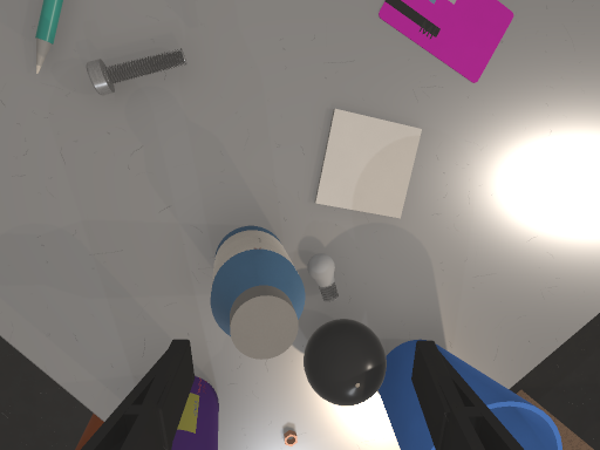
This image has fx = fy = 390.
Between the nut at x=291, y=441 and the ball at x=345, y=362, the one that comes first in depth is the ball.
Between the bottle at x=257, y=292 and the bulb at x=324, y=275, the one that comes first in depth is the bottle.
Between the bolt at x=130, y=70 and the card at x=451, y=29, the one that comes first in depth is the bolt.
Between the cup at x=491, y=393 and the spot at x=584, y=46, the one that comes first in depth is the cup at x=491, y=393.
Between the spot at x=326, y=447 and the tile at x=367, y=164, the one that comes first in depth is the tile at x=367, y=164.
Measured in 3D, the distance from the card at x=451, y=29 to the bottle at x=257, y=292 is 225 millimetres.
